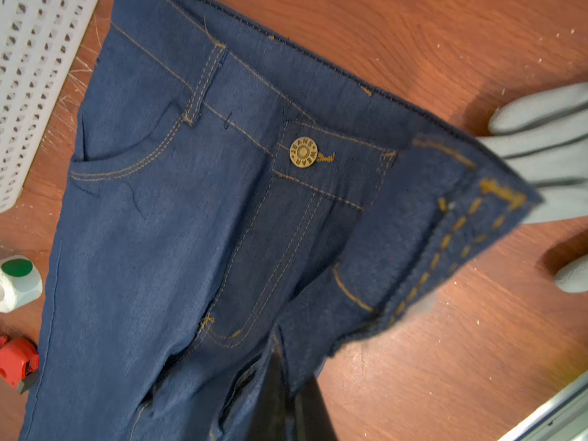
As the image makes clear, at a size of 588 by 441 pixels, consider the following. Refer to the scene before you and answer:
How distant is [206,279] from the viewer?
22.0cm

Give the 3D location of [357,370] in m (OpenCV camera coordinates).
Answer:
(0.057, 0.125, 0.237)

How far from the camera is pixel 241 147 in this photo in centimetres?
19.7

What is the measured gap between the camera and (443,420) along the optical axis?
231 millimetres

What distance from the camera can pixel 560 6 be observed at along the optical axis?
152 mm

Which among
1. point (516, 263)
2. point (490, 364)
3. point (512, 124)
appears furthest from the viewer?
point (490, 364)

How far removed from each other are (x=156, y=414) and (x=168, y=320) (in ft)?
0.34

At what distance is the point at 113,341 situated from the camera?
27.1 centimetres

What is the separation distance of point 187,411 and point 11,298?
224mm

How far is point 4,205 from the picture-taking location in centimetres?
26.9

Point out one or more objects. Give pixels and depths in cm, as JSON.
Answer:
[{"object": "jeans", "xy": [155, 238], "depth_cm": 22.9}]

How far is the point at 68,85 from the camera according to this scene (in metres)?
0.23

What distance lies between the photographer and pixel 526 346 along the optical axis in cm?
20.0

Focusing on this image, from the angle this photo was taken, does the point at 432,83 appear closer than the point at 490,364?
Yes

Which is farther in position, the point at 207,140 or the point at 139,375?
the point at 139,375

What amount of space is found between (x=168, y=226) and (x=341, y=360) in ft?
0.61

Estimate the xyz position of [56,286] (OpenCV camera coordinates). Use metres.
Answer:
(-0.264, 0.069, 0.290)

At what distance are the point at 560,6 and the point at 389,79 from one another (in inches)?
3.80
